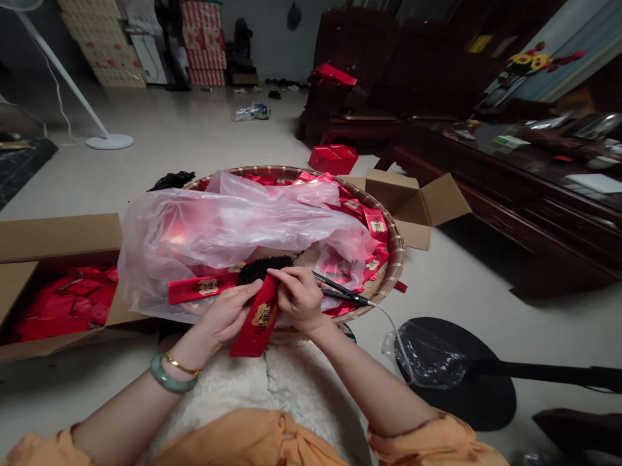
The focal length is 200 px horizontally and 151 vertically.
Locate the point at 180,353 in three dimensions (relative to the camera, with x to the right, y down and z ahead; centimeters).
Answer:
(-16.6, 20.6, 23.4)

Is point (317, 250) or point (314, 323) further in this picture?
point (317, 250)

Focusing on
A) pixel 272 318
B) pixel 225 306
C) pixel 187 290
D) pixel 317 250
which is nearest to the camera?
pixel 225 306

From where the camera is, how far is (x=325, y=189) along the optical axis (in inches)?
22.69

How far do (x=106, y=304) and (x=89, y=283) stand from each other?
0.117 metres

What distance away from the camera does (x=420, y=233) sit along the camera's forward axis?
0.928m

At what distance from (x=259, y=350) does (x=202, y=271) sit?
25.7cm

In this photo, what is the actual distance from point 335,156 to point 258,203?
1492 mm

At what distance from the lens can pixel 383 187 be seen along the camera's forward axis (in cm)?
116.0

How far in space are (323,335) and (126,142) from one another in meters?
2.257

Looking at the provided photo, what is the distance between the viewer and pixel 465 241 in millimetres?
1359

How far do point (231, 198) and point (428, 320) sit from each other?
1017 mm

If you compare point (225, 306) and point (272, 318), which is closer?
point (225, 306)

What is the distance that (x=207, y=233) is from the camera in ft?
1.228

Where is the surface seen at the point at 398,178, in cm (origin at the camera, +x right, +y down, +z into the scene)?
(47.0, -39.8, 121.9)

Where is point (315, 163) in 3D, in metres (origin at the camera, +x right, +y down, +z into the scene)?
(0.029, -0.740, 1.653)

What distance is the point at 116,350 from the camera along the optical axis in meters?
0.555

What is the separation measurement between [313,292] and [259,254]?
239mm

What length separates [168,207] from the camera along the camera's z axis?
0.287 meters

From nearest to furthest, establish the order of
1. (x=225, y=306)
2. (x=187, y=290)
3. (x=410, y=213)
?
(x=225, y=306)
(x=187, y=290)
(x=410, y=213)

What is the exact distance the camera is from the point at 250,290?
0.282 m

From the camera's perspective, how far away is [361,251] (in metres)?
0.494
